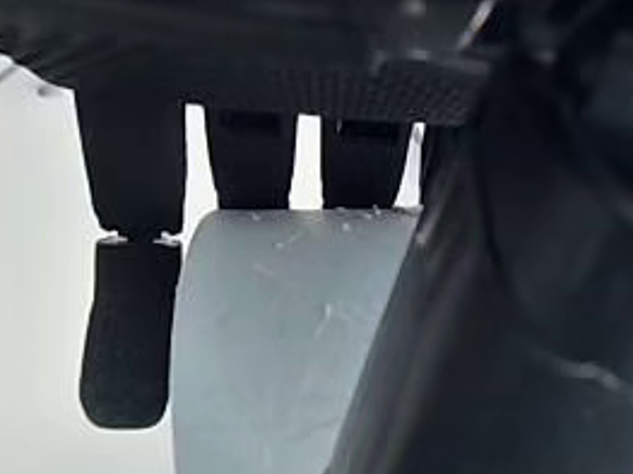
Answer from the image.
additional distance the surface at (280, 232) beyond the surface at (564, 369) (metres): 0.066
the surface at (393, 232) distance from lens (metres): 0.111
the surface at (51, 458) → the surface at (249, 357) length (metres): 0.780
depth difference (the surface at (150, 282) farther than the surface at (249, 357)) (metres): 0.036
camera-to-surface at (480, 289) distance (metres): 0.050
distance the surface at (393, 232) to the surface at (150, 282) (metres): 0.049
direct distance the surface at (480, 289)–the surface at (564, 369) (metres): 0.008
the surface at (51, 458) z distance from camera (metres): 0.795
